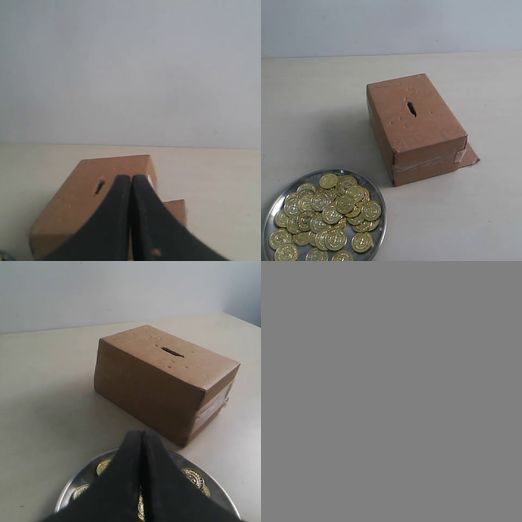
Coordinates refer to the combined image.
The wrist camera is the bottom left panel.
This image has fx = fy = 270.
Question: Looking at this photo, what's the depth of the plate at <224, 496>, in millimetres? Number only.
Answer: 326

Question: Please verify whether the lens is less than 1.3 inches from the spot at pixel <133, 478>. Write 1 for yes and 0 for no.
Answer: 0

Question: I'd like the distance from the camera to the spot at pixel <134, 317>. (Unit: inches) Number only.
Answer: 33.1

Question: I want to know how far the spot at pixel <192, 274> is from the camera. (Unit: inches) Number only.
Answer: 34.3

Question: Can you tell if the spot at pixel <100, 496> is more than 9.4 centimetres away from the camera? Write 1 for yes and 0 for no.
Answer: 0

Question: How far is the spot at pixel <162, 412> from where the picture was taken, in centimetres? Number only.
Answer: 40.1

